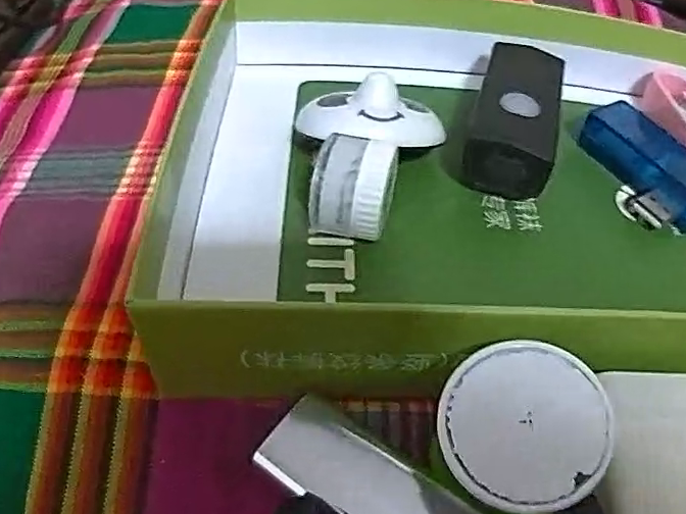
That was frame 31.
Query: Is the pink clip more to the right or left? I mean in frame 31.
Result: Right
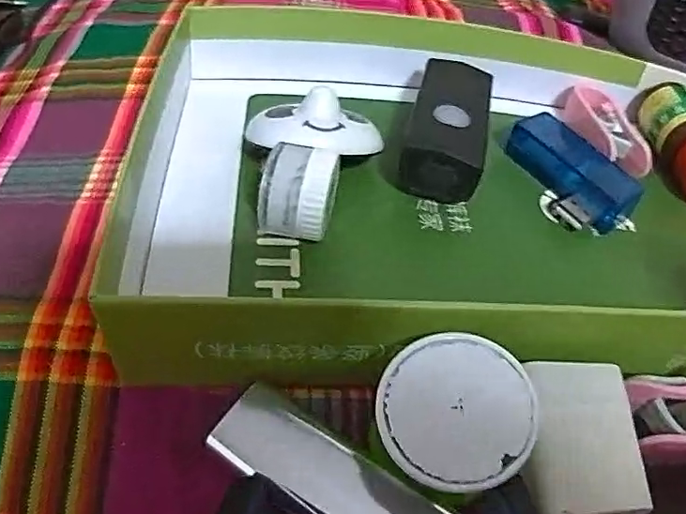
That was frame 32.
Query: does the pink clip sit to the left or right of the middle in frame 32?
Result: Right
